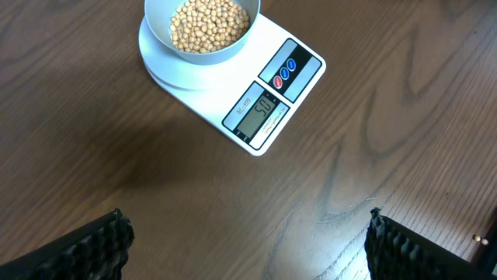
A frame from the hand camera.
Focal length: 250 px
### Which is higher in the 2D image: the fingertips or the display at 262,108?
the display at 262,108

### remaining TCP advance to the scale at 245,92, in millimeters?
~227 mm

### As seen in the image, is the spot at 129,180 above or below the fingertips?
above

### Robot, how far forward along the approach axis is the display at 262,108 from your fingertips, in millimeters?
~219 mm

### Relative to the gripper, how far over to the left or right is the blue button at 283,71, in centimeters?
4.2 cm to the right

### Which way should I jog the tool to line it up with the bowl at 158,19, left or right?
left

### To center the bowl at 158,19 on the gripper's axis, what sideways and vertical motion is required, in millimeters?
99 mm to the left and 70 mm up

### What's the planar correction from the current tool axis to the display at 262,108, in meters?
0.015 m to the right and 0.027 m down

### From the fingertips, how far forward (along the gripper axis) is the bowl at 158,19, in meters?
~0.229 m

